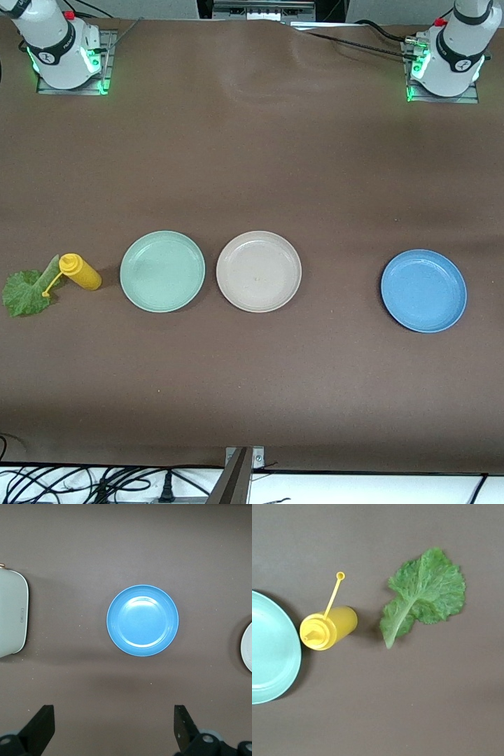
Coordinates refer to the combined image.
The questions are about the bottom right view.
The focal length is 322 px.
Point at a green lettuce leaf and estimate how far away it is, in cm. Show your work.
Position in the image: (425, 593)
Endpoints: (382, 612), (461, 573)
Size in the image = sqrt((461 - 382)^2 + (612 - 573)^2) = 88 px
True size: about 14.2 cm
Distance from the camera = focal length * true size / size in the image = 322 * 14.2 / 88 = 52.0 cm
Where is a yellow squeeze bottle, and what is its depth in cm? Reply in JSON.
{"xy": [329, 627], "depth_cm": 40.5}
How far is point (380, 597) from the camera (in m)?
0.54
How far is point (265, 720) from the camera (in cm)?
59.2
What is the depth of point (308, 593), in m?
0.53
